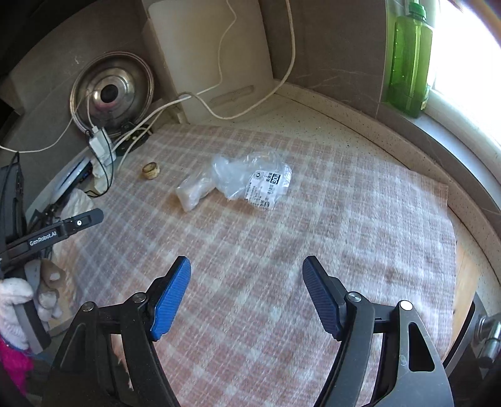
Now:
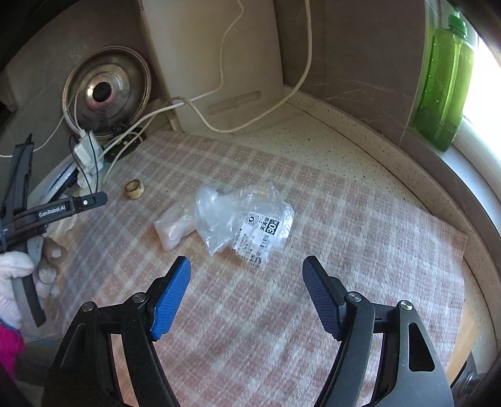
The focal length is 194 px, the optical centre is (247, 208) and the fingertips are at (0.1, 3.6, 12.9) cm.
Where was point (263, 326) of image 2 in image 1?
[277, 258]
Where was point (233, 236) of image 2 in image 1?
[245, 187]
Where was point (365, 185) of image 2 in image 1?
[349, 150]
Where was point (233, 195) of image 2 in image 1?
[241, 160]
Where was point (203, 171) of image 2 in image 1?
[211, 151]
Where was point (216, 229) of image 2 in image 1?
[231, 181]
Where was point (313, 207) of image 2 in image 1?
[306, 168]
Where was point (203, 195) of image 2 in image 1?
[217, 160]
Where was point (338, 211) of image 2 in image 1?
[328, 169]
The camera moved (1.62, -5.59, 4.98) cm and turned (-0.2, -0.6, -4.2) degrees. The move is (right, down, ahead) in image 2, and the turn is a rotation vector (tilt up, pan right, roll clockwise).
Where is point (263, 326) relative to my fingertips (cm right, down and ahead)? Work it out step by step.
In image 1: (277, 258)
Lens distortion: too large to triangulate
Depth ≈ 16.2 cm
Right of the camera ≈ 1.6 cm
Down from the camera ≈ 11.4 cm
From the fingertips = (right, down, depth) - fingertips = (1.6, 11.4, 16.2) - (0.1, 3.6, 12.9) = (1.5, 7.8, 3.3) cm
Would the fingertips close on that exact spot? no
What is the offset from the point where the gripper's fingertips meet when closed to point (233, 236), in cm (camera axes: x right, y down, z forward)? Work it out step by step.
In image 1: (245, 187)
Lens distortion: small
With the camera's turn undone = (245, 187) rotated by (0.2, 0.6, 4.2) degrees = (249, 186)
Parallax in y = 186 - 236 = -50 px
Pixels from centre = 186 - 208 = -22 px
Depth = (focal length * move down - pixels from centre * move ahead) / parallax = (194 * (-5.59) - (-22) * 4.98) / (-50) = (-1084.46 - (-109.56)) / (-50) = -974.9 / (-50) = 19.5 cm
Right of the camera = (x - centre x) * depth / focal length = (233 - 247) * 19.5 / 194 = -1.4 cm
Down from the camera = (y - centre y) * depth / focal length = (236 - 208) * 19.5 / 194 = 2.8 cm
From the fingertips = (right, down, depth) - fingertips = (-1.4, 2.8, 19.5) - (0.1, 3.6, 12.9) = (-1.5, -0.8, 6.6) cm
Would the fingertips close on that exact spot? no
